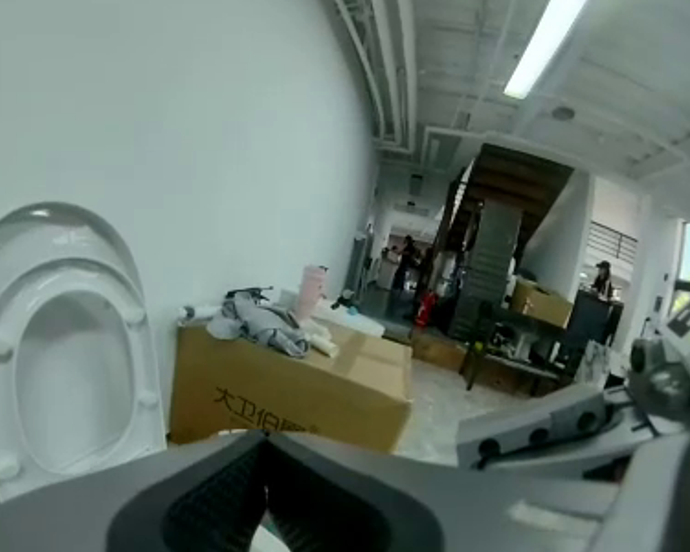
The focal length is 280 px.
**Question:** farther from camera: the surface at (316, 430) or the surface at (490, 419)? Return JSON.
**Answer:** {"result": "surface at (316, 430)"}

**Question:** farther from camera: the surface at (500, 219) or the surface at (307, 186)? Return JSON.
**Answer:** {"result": "surface at (500, 219)"}

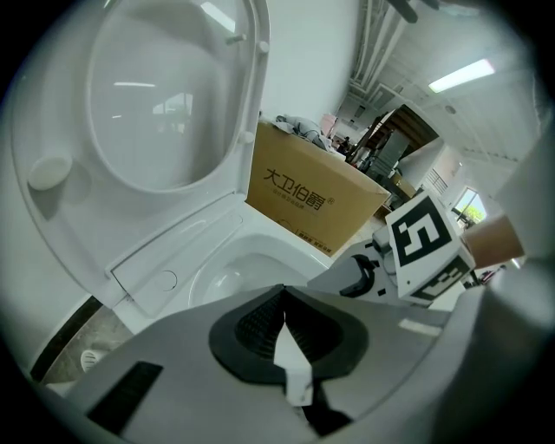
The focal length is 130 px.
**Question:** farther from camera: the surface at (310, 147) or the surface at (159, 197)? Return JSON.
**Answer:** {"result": "surface at (310, 147)"}

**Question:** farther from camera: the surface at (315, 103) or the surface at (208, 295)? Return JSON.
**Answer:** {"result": "surface at (315, 103)"}

